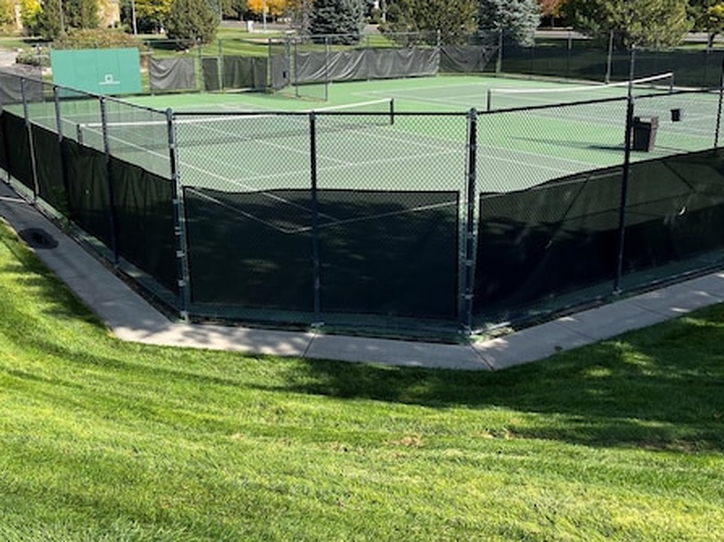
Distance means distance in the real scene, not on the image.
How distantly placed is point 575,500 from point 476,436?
5.86 ft

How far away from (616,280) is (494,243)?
2.31 metres

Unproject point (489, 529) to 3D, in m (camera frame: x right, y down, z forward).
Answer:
(0.68, 1.38, 4.19)

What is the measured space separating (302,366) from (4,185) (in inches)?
501

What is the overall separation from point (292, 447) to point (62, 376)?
3220mm

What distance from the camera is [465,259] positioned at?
8.97 m

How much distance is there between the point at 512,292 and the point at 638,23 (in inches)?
1776

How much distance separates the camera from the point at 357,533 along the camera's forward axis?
4.11 metres

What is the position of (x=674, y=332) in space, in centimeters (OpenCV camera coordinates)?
(364, 71, 925)

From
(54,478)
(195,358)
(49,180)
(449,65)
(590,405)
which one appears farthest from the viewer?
(449,65)

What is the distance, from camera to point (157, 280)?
35.1 feet

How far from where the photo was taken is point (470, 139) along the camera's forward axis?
340 inches

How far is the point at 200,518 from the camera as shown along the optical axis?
418 cm

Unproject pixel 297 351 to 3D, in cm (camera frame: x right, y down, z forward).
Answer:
(-75, 93, 874)

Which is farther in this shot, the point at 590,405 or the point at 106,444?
the point at 590,405

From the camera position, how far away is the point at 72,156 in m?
13.2

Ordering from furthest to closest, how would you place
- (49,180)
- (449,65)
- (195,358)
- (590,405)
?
(449,65) > (49,180) > (195,358) > (590,405)

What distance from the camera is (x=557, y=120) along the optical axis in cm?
2896

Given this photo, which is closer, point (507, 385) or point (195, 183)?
point (507, 385)

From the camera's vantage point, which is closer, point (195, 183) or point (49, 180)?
point (49, 180)

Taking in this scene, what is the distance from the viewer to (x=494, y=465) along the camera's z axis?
5.23m

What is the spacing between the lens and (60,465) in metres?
4.69

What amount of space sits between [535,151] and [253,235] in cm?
1434
